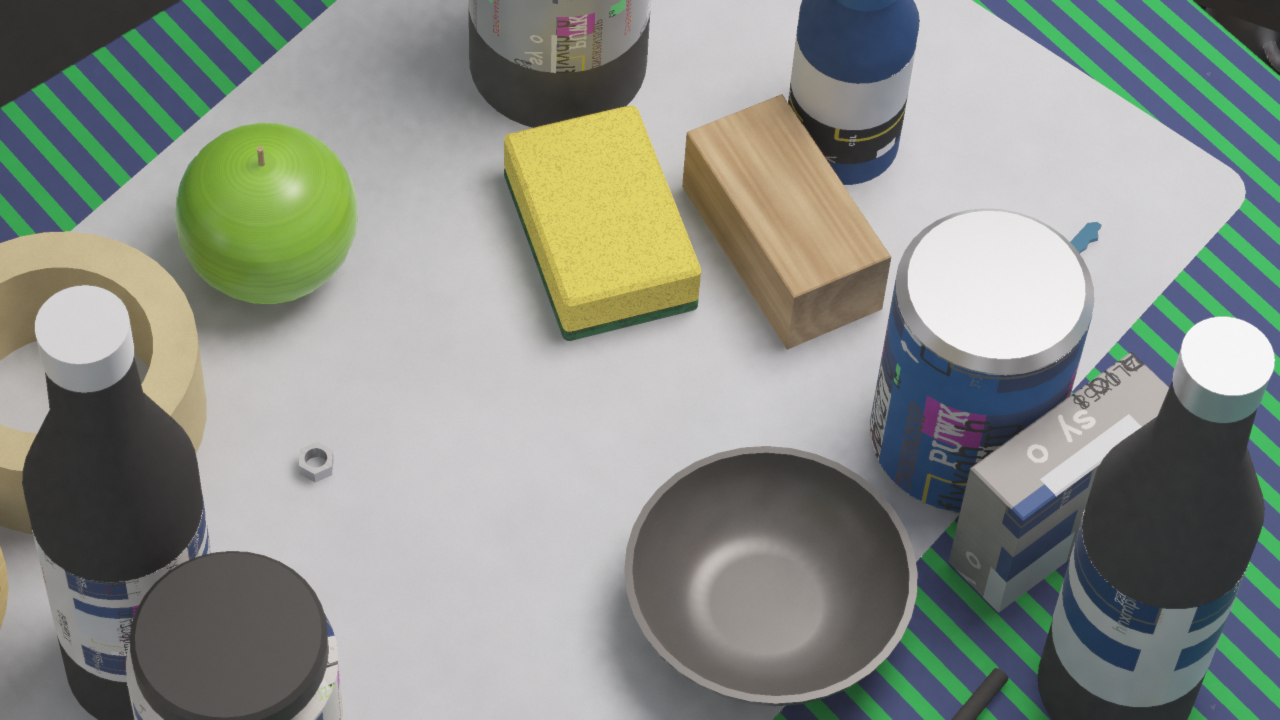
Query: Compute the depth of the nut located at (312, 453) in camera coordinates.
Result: Approx. 1.3 meters
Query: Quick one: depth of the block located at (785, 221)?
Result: Approx. 1.3 meters
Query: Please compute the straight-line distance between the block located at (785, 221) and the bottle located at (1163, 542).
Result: Approx. 0.3 meters
